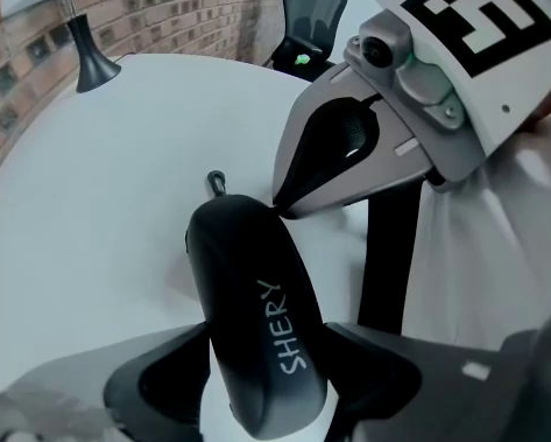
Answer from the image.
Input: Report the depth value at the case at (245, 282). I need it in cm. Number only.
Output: 9.5
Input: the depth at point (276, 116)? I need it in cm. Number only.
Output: 22.2
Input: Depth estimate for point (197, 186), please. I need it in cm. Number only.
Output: 15.5
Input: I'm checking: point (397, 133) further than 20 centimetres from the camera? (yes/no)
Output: no
